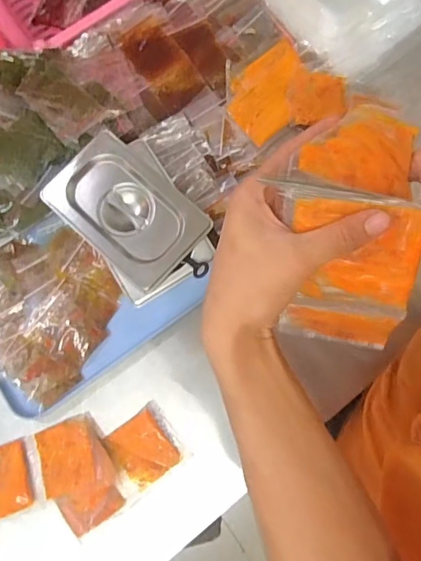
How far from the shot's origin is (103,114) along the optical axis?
1.988 feet

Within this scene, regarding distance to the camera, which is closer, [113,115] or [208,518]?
[208,518]

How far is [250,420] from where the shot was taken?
0.984 feet

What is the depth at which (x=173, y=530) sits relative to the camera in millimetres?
558

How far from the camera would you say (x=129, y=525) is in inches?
22.18

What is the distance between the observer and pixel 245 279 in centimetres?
28.3

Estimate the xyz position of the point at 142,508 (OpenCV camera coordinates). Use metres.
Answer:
(-0.078, 0.264, 0.569)

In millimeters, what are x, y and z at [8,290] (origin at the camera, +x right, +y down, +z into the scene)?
(-257, 12, 617)

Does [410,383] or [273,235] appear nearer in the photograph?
[273,235]

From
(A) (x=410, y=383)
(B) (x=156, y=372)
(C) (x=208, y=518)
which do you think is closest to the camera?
(A) (x=410, y=383)

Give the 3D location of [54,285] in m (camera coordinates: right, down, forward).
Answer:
(-0.199, 0.005, 0.617)

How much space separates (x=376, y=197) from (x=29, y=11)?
0.677 m

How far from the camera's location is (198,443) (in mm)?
572

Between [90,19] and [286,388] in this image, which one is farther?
[90,19]

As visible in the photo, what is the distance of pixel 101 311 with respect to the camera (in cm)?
62.0

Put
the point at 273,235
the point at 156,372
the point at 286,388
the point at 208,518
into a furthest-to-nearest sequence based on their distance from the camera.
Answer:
the point at 156,372
the point at 208,518
the point at 286,388
the point at 273,235

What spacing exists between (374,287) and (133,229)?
32.2cm

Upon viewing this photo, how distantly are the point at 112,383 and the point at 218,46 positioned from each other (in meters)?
0.481

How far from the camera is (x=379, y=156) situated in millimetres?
297

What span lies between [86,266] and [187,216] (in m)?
0.169

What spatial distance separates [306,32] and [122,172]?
0.333 metres

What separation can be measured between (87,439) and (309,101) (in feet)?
1.670

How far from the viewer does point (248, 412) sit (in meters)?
0.301
